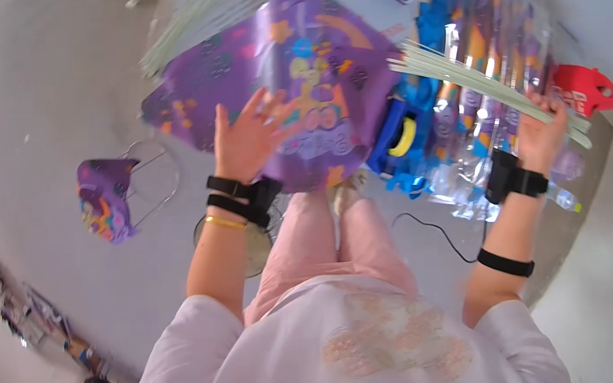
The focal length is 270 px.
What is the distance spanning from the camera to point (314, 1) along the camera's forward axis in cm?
56.2

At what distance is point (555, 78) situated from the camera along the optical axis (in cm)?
56.9

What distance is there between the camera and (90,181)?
825mm

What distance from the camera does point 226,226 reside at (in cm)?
39.5

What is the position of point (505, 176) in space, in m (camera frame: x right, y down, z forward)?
(0.271, -0.014, 0.294)

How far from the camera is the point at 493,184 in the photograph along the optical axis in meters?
0.309

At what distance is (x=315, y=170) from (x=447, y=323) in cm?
59.1

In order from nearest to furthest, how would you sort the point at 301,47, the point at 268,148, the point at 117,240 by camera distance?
the point at 268,148
the point at 301,47
the point at 117,240

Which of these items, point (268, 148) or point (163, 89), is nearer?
point (268, 148)

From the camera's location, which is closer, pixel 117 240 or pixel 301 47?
pixel 301 47

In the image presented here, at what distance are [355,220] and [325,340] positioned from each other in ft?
1.662

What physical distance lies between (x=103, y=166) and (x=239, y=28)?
29.18 inches

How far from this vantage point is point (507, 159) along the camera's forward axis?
0.286 metres

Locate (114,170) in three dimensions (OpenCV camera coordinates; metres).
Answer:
(-0.747, -0.062, 0.845)

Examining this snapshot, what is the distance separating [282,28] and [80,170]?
38.68 inches

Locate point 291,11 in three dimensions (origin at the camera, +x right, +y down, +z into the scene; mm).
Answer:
(-42, -436, 549)

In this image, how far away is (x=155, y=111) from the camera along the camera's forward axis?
0.696 m

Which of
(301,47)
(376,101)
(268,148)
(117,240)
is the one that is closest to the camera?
(268,148)

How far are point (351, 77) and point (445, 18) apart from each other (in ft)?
1.103

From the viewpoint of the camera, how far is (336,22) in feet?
1.945

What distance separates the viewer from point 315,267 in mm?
566

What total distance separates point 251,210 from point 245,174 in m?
0.059

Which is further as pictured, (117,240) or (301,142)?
(117,240)
